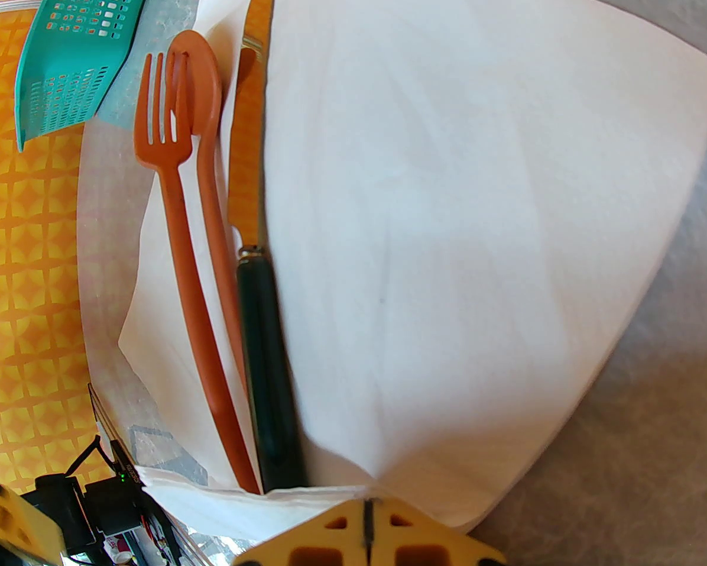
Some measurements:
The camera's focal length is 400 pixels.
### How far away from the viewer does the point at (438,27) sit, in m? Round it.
Depth: 0.07 m.

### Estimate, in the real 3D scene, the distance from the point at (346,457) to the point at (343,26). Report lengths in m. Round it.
Close to 0.11 m.

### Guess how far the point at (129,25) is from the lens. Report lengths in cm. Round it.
I'd say 24 cm.

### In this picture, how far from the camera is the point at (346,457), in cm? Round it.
It's roughly 9 cm from the lens.

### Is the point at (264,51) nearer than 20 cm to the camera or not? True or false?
true

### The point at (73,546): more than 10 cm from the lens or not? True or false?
true

